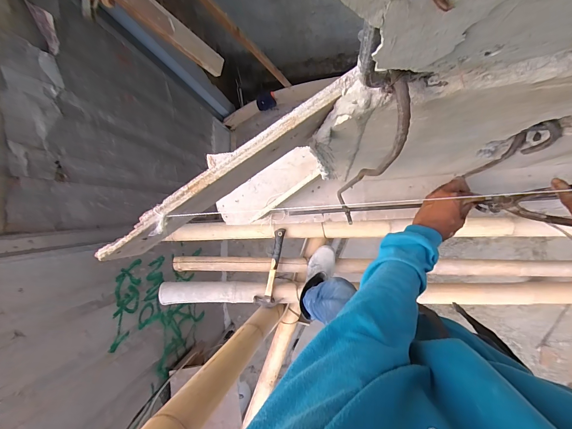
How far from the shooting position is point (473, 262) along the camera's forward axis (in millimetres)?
1243

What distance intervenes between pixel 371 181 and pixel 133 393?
1557 millimetres

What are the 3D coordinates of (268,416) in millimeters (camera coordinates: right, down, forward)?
(-14, 161, 234)

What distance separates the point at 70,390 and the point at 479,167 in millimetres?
1438

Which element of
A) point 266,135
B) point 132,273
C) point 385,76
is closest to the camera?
point 385,76

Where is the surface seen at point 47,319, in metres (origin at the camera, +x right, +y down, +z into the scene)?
(-0.845, 0.373, 1.037)

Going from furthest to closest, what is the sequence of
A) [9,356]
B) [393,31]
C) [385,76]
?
[9,356], [385,76], [393,31]

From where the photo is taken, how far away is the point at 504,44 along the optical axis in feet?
0.518

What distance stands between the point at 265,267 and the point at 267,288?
88 millimetres

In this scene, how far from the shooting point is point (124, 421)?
130.7cm

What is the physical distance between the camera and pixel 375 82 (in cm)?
18.1

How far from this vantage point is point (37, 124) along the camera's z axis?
108.1cm

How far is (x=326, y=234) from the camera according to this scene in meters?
1.236

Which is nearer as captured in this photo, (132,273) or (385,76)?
(385,76)

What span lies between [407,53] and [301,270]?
3.851 feet

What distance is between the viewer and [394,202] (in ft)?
1.956

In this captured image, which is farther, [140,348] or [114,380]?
[140,348]

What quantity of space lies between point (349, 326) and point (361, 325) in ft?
0.044

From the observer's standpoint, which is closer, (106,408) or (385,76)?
(385,76)

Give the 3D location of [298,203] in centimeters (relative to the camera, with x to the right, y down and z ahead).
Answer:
(2.6, -2.4, 62.2)

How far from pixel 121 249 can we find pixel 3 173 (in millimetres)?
1110

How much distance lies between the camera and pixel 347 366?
266mm

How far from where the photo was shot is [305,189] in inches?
24.09
